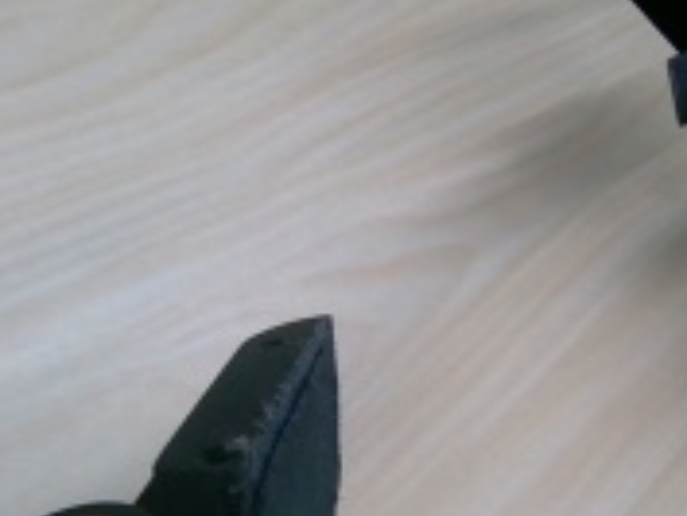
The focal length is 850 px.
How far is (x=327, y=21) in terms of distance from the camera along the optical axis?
1.114 ft

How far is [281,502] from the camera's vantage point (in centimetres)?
7.8

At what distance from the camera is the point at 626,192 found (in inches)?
13.82

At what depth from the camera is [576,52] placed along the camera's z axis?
394 mm

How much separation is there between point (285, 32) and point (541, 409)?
0.550 ft

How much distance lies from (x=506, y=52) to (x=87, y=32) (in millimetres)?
173

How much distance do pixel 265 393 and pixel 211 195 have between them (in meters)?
0.20

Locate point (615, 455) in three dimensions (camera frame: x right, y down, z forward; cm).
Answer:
(9.2, 6.7, 27.2)

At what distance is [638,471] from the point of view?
0.892ft

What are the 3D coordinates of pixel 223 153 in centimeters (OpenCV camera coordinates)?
(-3.7, -3.3, 28.5)

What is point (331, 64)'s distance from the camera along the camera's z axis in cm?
32.7

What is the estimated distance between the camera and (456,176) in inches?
12.54

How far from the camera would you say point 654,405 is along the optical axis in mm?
290

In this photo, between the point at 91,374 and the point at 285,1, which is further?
the point at 285,1

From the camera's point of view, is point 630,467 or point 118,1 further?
point 118,1

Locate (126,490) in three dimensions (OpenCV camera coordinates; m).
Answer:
(-0.053, 0.058, 0.214)

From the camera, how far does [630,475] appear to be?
0.27 meters

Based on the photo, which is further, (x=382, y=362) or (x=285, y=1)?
(x=285, y=1)

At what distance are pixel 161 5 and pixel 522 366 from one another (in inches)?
6.92

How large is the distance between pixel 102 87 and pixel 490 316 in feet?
0.47

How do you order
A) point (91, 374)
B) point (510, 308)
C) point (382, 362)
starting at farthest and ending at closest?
point (510, 308) > point (382, 362) > point (91, 374)

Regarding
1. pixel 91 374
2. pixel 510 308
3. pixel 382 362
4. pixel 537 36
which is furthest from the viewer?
pixel 537 36

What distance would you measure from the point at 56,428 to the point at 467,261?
14.5cm
